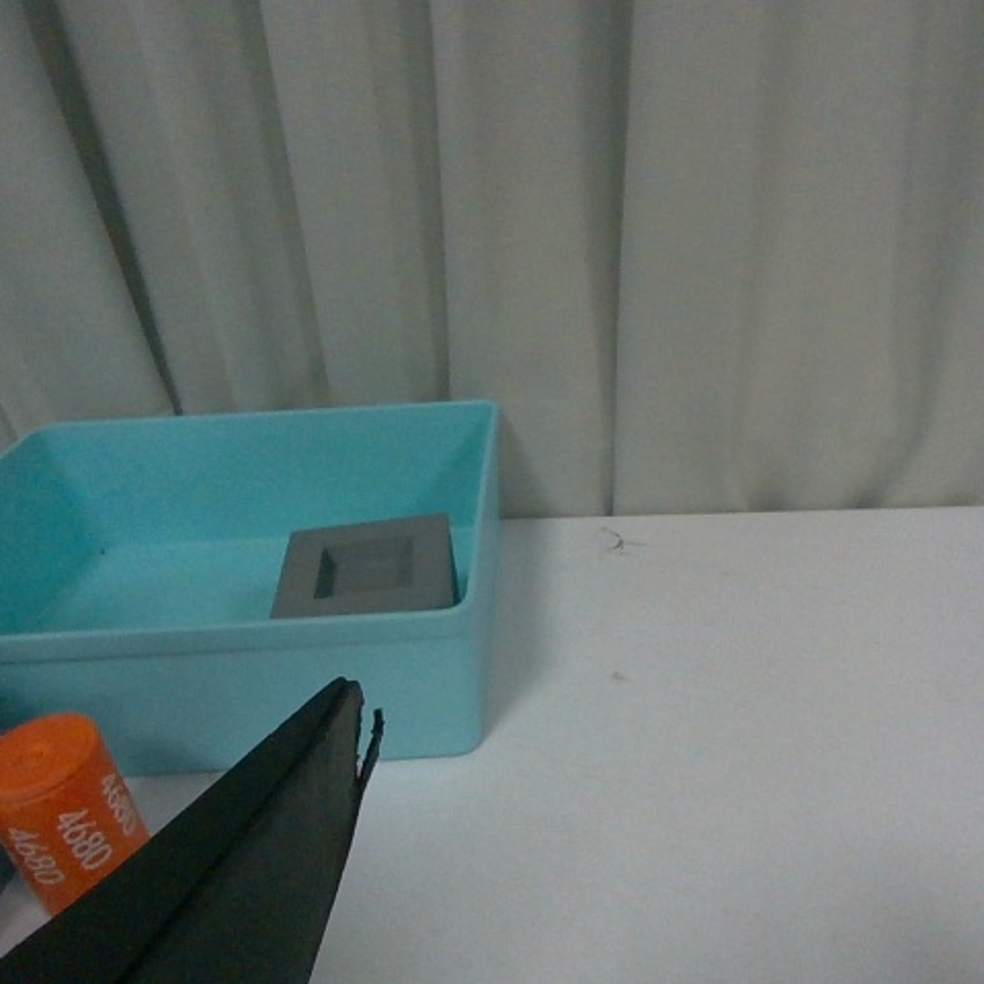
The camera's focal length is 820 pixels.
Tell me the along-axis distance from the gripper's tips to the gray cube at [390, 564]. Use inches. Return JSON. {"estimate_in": 11.7}
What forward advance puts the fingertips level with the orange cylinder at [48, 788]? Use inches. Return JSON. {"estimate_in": 5.5}
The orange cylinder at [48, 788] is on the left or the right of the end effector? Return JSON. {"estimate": "left"}
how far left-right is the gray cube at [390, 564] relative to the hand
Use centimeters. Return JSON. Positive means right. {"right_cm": -12.2}
